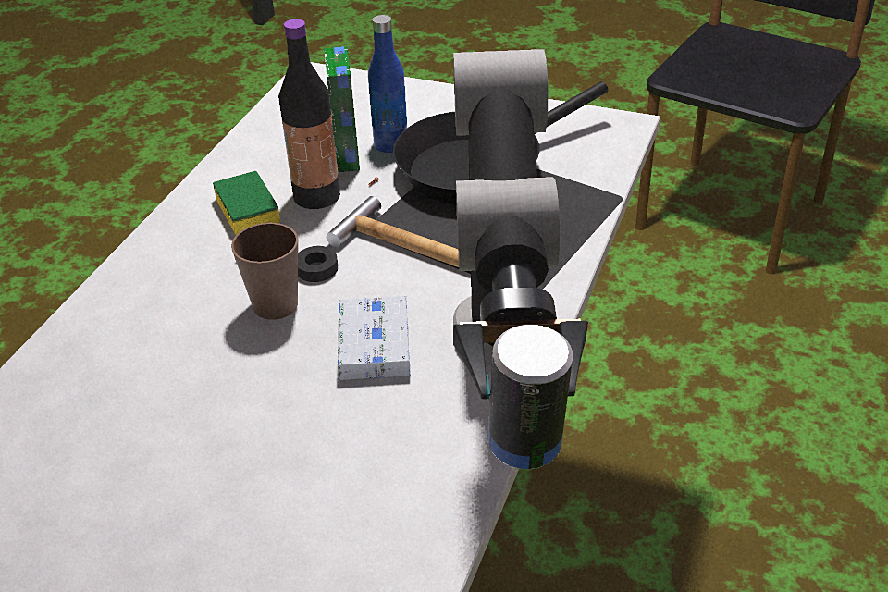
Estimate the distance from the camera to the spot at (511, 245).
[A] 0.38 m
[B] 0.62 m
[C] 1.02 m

[C]

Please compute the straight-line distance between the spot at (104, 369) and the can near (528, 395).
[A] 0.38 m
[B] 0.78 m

[B]

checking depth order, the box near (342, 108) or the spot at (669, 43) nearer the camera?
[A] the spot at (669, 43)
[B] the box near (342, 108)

[B]

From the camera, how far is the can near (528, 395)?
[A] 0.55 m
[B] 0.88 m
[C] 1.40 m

[B]

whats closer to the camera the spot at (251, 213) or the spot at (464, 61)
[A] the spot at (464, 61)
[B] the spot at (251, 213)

[A]

